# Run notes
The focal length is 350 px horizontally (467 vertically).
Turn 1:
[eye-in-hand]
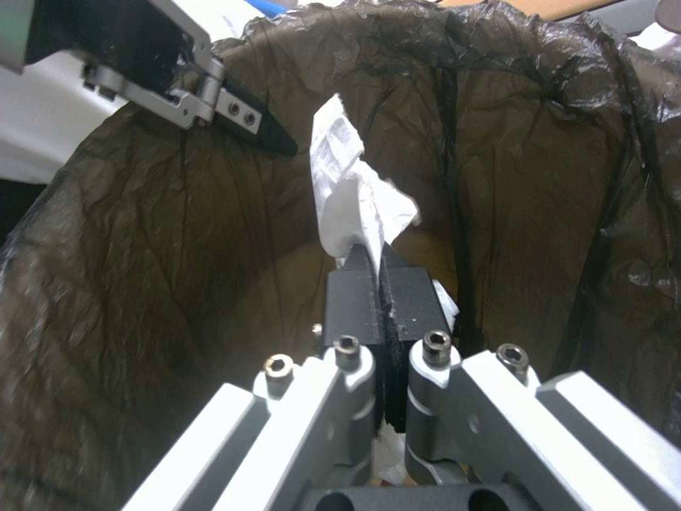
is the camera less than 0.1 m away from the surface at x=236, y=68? no
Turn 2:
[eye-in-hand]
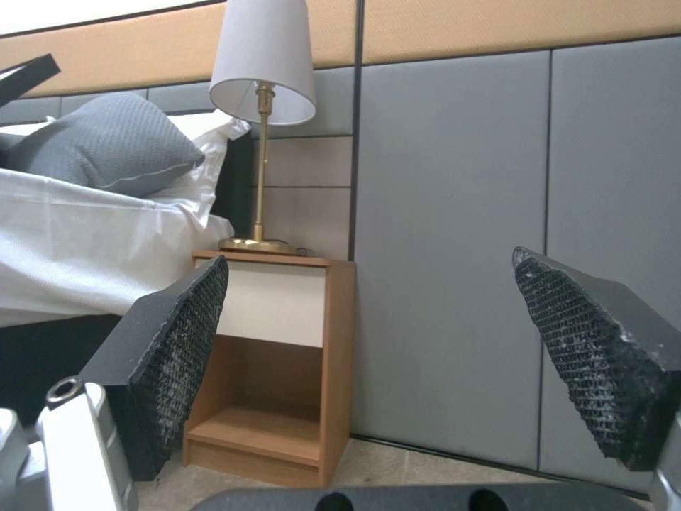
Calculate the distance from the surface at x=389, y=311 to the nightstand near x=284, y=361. 0.379 m
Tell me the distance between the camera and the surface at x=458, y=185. 0.998 m
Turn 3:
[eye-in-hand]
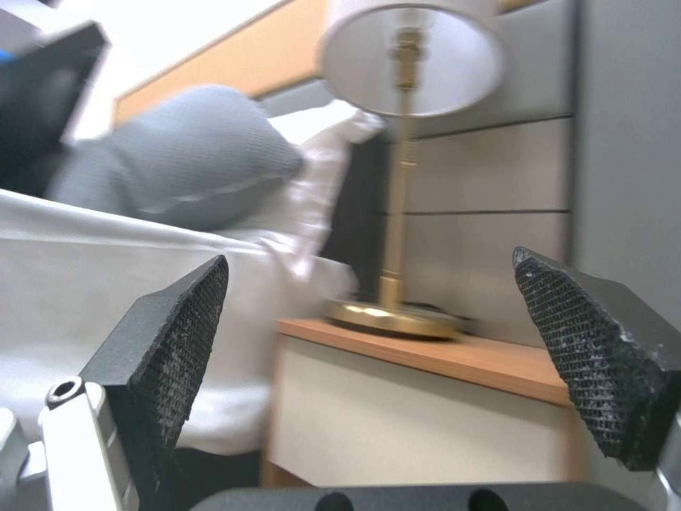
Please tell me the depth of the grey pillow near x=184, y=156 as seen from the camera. 0.558 m
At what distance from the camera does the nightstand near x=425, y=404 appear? 0.424 m
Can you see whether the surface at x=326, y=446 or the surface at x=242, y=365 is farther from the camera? the surface at x=242, y=365
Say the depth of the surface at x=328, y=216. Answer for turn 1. 0.152 m
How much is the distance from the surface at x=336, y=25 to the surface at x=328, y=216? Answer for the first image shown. 0.163 m
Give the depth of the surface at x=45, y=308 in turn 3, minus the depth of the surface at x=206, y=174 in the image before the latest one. -0.692 m
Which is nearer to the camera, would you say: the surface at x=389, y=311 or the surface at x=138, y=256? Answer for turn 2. the surface at x=138, y=256
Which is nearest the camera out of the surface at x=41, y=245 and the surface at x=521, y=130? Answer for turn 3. the surface at x=41, y=245
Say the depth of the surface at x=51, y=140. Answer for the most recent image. 0.597 m
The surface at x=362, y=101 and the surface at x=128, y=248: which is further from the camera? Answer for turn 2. the surface at x=362, y=101
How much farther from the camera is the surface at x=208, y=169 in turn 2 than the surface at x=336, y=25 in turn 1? 0.790 m
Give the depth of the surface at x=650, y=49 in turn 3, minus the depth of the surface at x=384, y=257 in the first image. 0.420 m
